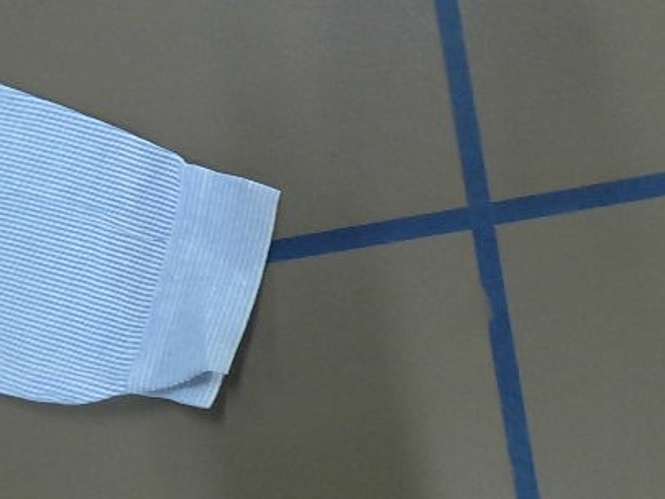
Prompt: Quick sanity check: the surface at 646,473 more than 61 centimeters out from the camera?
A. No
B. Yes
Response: A

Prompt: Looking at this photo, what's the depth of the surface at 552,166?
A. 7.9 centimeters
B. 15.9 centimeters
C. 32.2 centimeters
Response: C

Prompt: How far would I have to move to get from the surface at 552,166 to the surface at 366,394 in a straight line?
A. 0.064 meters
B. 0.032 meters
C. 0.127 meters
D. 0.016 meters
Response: C

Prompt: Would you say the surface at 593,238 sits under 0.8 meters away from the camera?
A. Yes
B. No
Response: A

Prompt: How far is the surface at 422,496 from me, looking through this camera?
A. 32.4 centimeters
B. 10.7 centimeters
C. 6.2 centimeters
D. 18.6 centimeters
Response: A

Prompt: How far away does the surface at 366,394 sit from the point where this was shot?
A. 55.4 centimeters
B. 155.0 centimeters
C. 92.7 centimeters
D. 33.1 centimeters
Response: D

